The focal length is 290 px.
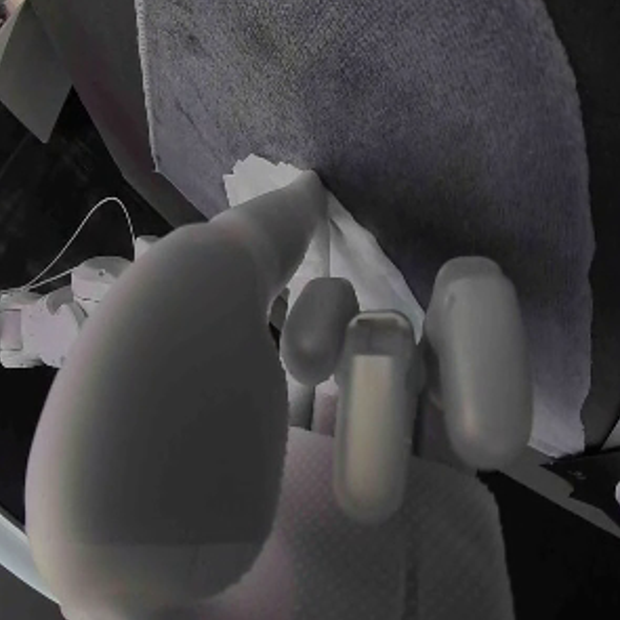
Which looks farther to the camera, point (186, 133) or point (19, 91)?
point (19, 91)

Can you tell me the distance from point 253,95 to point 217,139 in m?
0.053

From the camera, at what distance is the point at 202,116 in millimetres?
130

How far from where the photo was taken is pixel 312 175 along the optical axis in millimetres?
114

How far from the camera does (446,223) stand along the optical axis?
0.090m

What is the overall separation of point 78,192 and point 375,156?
1328 millimetres

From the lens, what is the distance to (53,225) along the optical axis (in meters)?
0.855

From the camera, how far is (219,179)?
18.4cm

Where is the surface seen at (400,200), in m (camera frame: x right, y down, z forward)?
(0.033, -0.031, 0.097)

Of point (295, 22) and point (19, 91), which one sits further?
point (19, 91)

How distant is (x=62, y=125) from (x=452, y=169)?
1.478 meters

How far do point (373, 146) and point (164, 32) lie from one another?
3.85 inches

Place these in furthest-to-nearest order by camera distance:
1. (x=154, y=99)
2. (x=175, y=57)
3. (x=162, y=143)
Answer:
(x=162, y=143)
(x=154, y=99)
(x=175, y=57)

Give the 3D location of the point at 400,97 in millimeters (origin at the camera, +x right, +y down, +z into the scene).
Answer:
(26, -44, 66)

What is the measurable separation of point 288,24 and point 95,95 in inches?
11.01

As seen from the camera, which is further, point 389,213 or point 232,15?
point 389,213

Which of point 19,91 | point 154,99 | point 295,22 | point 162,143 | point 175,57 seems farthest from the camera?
point 19,91

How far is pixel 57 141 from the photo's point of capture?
82.3cm

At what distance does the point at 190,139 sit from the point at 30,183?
1336mm

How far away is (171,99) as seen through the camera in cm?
13.3

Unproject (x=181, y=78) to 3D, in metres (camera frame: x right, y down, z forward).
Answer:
(-0.060, -0.092, 0.111)

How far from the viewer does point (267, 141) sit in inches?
4.62

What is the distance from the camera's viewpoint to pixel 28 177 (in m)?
0.779
